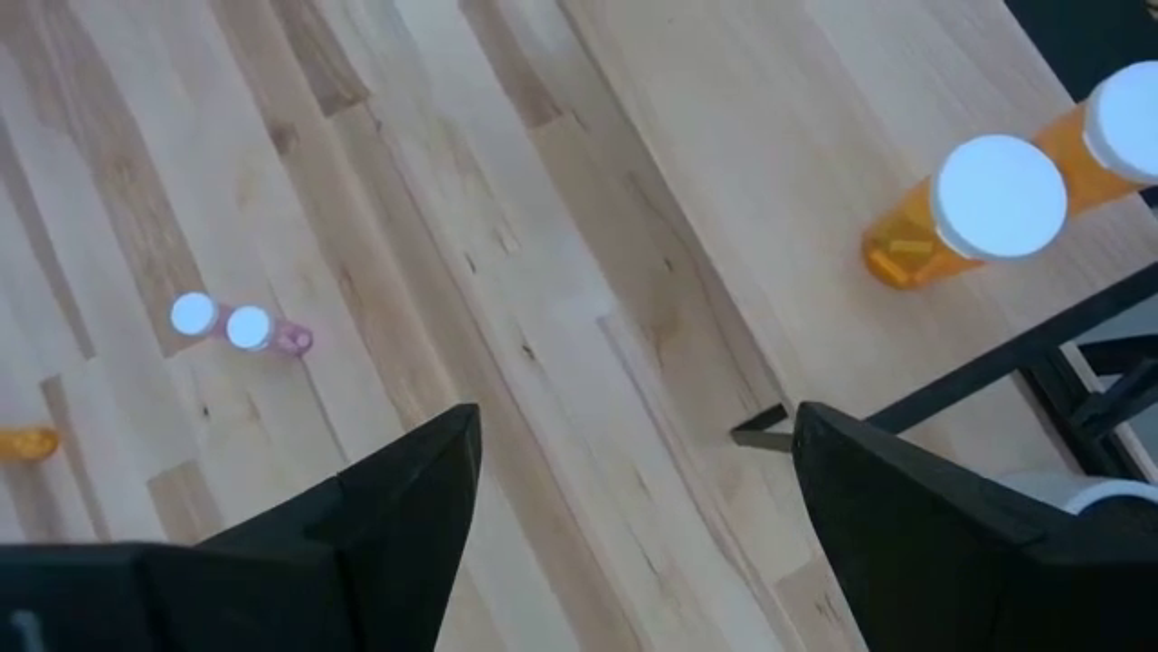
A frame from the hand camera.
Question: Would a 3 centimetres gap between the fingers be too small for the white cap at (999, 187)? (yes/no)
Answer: Yes

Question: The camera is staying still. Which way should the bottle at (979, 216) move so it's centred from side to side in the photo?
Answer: Left

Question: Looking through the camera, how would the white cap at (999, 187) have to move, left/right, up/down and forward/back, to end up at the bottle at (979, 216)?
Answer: 0.8 centimetres to the left / 1.0 centimetres down / 0.1 centimetres back

